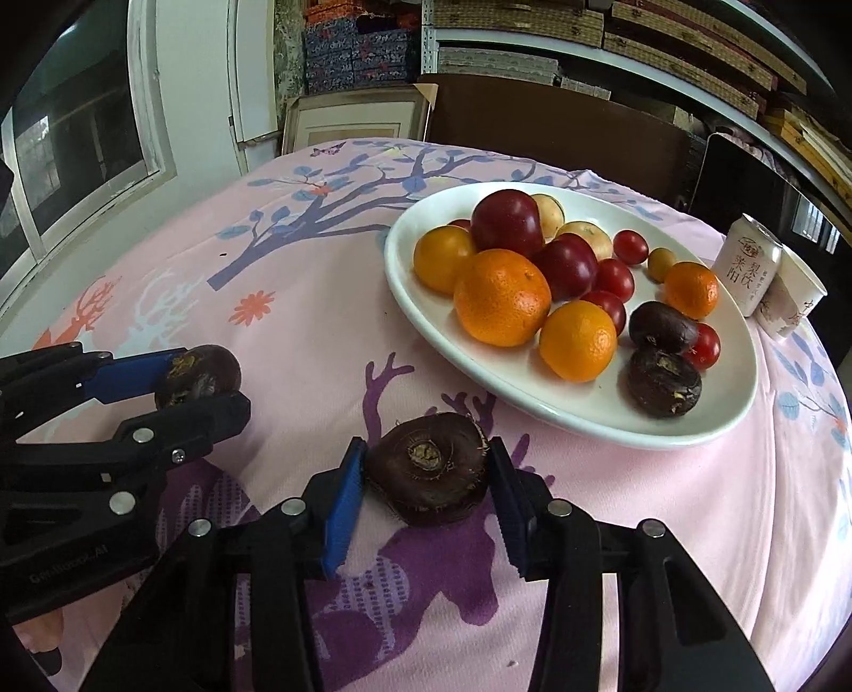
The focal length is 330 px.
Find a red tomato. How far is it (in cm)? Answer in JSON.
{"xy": [613, 274], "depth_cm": 17.1}
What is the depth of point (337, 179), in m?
0.34
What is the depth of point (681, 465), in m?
0.12
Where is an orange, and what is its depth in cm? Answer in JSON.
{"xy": [501, 298], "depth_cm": 13.7}
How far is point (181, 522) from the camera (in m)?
0.10
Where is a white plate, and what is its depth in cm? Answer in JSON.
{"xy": [599, 409], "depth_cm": 13.7}
